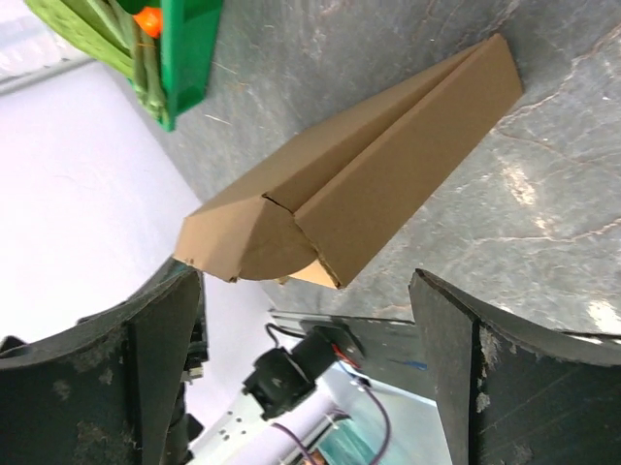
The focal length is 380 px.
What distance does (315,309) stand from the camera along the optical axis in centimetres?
61.6

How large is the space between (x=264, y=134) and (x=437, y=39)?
9.44 inches

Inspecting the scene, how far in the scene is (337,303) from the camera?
1.723 feet

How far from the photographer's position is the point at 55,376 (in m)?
0.066

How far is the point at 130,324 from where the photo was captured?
0.308 feet

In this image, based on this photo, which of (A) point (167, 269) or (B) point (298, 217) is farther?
(A) point (167, 269)

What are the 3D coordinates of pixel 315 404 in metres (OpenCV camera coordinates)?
(0.017, 0.418, 0.919)

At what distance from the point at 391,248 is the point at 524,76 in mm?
190

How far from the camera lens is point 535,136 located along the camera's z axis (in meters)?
0.183

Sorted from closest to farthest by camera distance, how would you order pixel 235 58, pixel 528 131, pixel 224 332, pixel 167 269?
pixel 528 131, pixel 167 269, pixel 235 58, pixel 224 332

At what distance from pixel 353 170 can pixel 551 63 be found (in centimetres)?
10.5

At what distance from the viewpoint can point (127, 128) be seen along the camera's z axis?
2.794 ft

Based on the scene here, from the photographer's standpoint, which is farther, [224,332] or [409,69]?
[224,332]

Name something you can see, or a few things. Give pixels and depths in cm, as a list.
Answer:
- box [388,165]: 13.9 cm

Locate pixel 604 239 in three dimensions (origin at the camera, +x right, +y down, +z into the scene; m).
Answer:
(0.147, 0.003, 0.186)

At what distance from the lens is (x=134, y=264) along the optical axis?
2.675ft

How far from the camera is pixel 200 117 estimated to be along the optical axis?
52.6cm

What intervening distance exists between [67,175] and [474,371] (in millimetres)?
909
